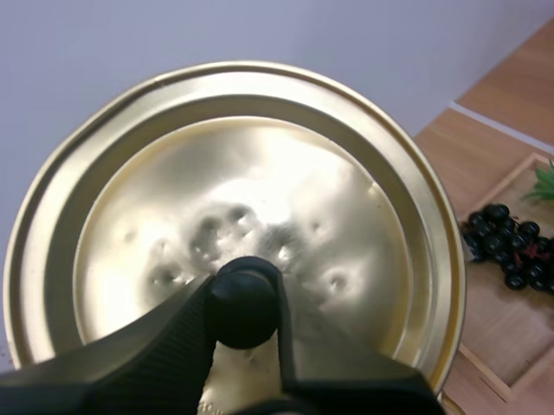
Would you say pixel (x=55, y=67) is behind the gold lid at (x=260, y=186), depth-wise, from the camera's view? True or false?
true
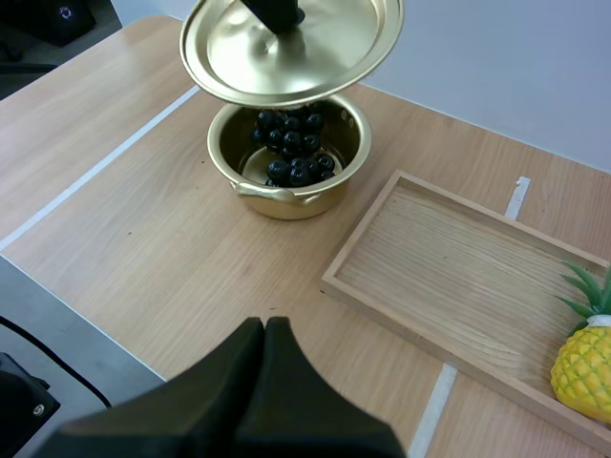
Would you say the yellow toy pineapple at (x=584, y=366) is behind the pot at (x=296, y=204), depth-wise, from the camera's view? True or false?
false
